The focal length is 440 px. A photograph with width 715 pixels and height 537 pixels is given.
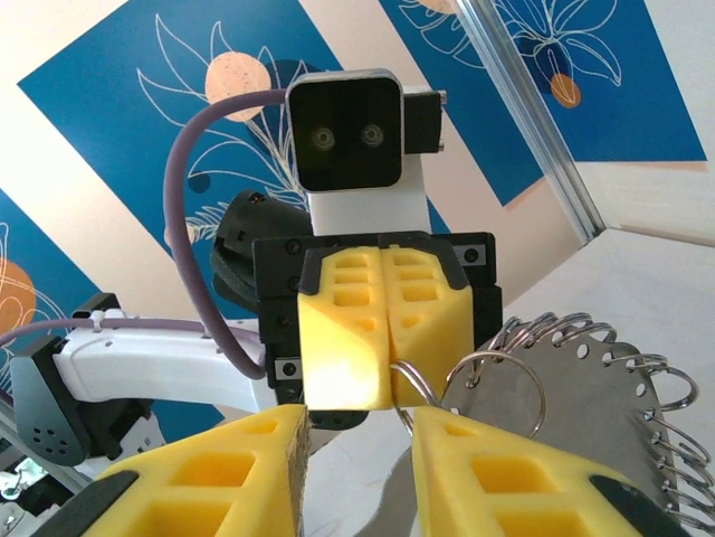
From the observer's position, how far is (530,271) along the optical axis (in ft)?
2.809

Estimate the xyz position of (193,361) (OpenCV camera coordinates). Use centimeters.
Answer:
(-11.4, 6.6, 30.8)

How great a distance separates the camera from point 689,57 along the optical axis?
18.98 inches

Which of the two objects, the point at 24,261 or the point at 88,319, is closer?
the point at 88,319

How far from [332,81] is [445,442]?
0.125 metres

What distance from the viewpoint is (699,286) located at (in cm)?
56.1

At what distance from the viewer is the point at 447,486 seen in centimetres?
6.3

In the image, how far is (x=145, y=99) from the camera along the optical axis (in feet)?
2.191

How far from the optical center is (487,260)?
0.184 m

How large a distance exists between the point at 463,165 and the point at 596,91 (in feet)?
0.755

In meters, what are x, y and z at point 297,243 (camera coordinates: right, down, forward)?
(-0.023, -0.010, 0.174)

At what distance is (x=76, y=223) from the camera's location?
0.689m

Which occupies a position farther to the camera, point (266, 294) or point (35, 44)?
point (35, 44)

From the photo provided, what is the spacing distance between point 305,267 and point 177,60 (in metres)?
0.664

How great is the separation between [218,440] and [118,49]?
0.749 m

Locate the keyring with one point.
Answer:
[581, 418]

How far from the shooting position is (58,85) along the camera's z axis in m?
0.642

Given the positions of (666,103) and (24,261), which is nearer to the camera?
(666,103)
